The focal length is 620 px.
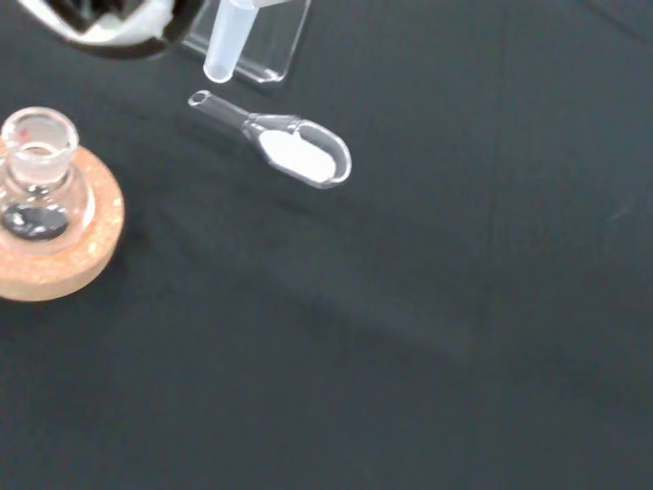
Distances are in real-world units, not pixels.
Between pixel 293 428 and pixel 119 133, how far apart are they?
19.2 cm

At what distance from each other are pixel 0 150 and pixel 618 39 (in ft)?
1.871

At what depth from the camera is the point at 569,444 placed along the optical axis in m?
0.414

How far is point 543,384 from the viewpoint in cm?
42.3

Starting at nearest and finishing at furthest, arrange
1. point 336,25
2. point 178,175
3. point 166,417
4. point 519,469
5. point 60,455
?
1. point 60,455
2. point 166,417
3. point 178,175
4. point 519,469
5. point 336,25

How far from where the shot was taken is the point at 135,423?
30.5cm

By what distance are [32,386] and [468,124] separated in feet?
1.150

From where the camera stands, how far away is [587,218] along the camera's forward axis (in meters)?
0.503

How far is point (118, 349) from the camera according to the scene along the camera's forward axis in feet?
1.030

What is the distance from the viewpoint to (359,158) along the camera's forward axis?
0.426 m

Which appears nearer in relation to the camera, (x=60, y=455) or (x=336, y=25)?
(x=60, y=455)

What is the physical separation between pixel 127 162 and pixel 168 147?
1.05 inches

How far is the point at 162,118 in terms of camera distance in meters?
0.372

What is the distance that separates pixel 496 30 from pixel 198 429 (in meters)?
0.416

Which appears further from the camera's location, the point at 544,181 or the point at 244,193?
the point at 544,181

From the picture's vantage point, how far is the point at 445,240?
431 millimetres

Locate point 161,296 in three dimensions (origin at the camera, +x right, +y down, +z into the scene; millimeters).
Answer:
(-89, 27, 333)

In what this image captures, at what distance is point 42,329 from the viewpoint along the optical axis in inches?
11.90

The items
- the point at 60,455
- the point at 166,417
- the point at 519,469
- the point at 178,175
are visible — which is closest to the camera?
the point at 60,455

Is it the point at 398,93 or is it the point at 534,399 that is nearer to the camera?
the point at 534,399

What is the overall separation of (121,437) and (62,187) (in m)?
0.121

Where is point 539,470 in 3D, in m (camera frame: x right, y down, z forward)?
(0.132, 0.141, 0.396)

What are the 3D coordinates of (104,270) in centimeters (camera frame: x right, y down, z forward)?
(-11.6, 1.2, 32.5)
